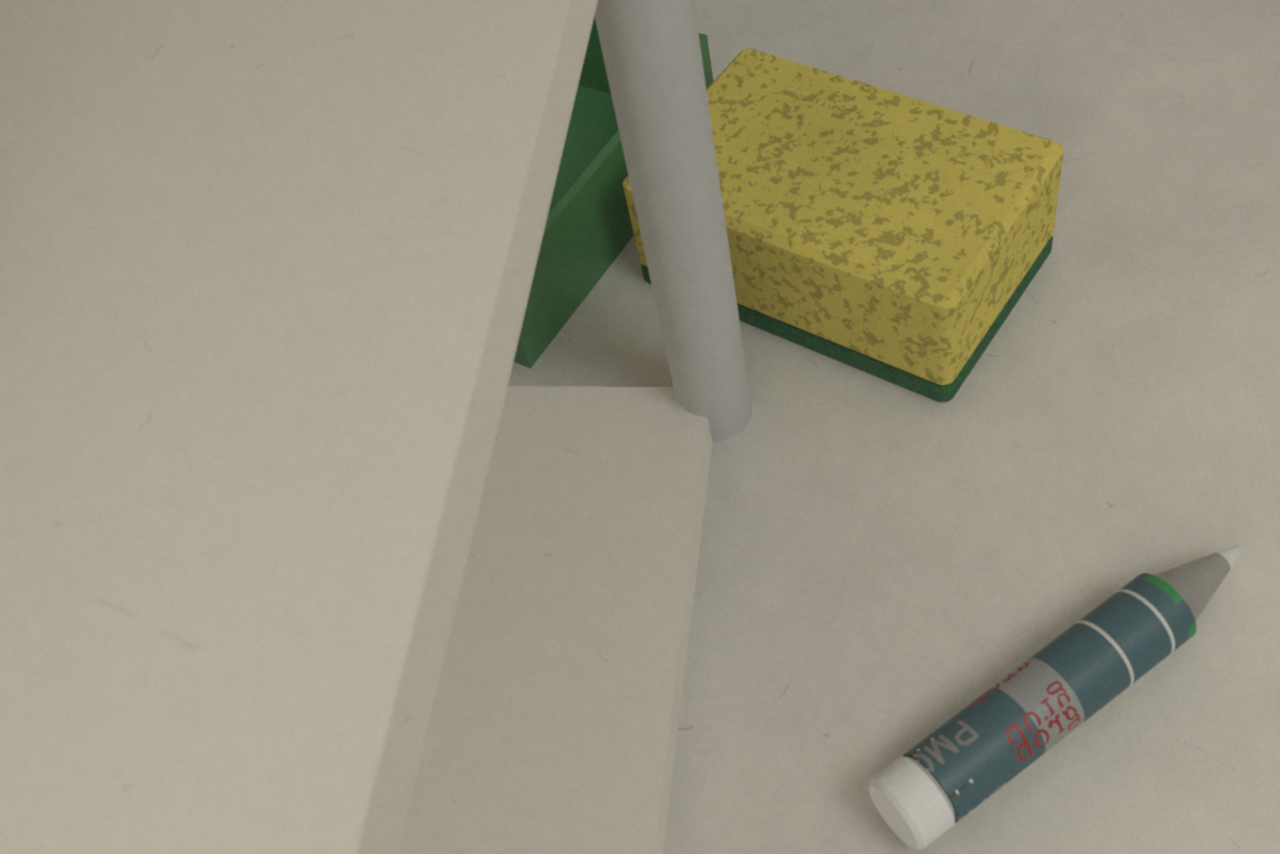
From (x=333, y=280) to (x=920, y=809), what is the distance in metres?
0.157

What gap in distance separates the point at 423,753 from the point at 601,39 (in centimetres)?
14.9

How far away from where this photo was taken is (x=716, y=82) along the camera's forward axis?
36.1 cm

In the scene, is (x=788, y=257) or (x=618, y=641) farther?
(x=788, y=257)

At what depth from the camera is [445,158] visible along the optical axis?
0.589 ft

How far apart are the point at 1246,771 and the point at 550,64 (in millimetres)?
194

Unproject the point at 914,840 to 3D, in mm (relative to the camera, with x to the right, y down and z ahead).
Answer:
(53, 79, 262)

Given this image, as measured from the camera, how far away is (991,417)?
12.97 inches

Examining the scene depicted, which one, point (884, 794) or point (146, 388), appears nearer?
point (146, 388)

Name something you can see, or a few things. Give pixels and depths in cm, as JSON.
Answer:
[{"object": "marker", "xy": [1044, 699], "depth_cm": 26.8}]

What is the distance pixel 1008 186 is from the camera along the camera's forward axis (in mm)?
323

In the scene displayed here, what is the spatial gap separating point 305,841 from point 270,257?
78 millimetres

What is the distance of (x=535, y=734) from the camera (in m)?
0.287

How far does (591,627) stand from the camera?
0.300 m

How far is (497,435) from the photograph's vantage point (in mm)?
336

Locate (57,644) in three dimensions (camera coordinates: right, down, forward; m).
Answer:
(-0.061, 0.023, 0.143)

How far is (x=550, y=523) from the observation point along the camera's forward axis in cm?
31.8

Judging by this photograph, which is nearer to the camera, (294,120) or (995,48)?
(294,120)
